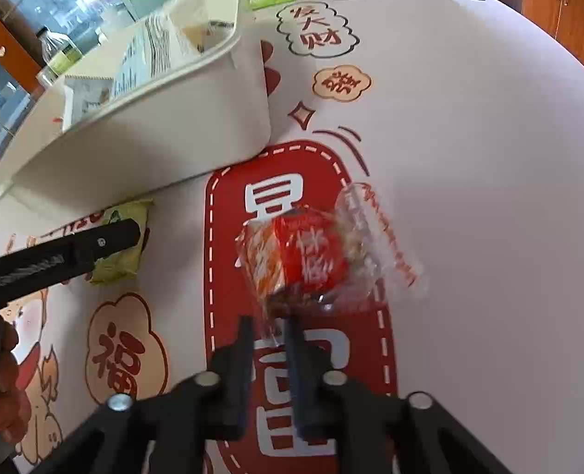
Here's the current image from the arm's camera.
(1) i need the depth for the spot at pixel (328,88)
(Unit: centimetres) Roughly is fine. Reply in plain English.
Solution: From where the picture was taken, the spot at pixel (328,88) is about 21 cm away.
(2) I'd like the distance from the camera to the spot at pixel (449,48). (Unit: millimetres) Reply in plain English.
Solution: The camera is separated from the spot at pixel (449,48) by 211 mm.
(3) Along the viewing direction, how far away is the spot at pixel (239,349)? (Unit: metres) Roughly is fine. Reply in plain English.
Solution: From the viewpoint of this photo, the spot at pixel (239,349) is 0.09 m away.
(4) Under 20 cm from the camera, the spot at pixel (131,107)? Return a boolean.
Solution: True
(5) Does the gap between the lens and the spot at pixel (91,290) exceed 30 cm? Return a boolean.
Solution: False
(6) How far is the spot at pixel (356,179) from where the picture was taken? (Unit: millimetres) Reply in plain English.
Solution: The distance between the lens and the spot at pixel (356,179) is 164 mm.
